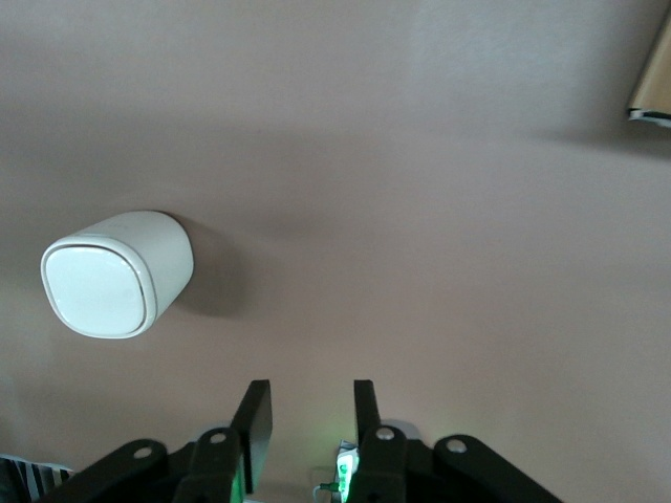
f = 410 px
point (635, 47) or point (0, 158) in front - point (635, 47)
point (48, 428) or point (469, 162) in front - point (469, 162)
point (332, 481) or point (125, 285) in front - point (125, 285)
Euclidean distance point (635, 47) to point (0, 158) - 0.802 m
